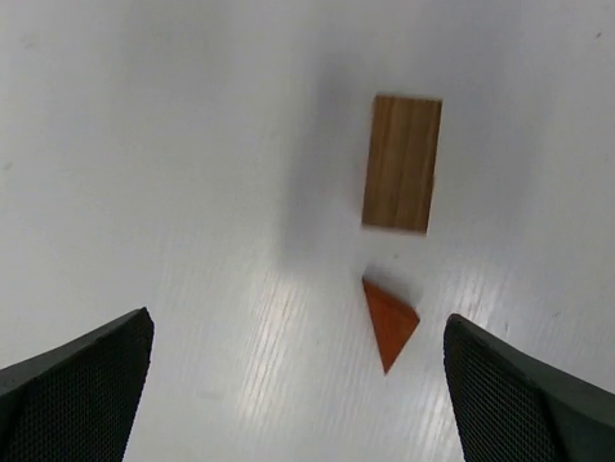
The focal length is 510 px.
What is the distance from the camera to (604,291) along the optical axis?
1.060ft

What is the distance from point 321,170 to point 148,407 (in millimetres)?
207

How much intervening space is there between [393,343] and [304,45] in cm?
19.7

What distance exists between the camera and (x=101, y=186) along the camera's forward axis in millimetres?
347

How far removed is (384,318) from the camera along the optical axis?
12.07 inches

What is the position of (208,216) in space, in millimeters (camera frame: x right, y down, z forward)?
(-67, -10, 342)

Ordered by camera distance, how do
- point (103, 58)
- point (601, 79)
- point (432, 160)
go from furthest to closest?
point (103, 58)
point (601, 79)
point (432, 160)

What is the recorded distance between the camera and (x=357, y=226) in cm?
33.4

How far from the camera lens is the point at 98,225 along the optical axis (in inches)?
13.72

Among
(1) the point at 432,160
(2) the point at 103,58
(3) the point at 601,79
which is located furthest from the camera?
(2) the point at 103,58

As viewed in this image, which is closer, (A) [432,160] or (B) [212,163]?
(A) [432,160]

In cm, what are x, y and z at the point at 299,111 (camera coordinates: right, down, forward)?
(-0.5, -7.7, 33.2)

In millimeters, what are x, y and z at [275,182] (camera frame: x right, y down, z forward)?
(-21, -32, 337)

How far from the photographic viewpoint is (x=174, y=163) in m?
0.34

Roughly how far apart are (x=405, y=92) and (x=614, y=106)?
0.13m

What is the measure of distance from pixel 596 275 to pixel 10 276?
0.40 meters

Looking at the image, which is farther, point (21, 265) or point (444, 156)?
point (21, 265)

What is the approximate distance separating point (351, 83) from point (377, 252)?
0.361ft

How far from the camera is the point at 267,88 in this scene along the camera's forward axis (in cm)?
33.3

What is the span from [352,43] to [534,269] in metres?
0.19

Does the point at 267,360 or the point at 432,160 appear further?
the point at 267,360

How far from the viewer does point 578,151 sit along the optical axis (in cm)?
31.9

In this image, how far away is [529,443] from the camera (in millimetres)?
85
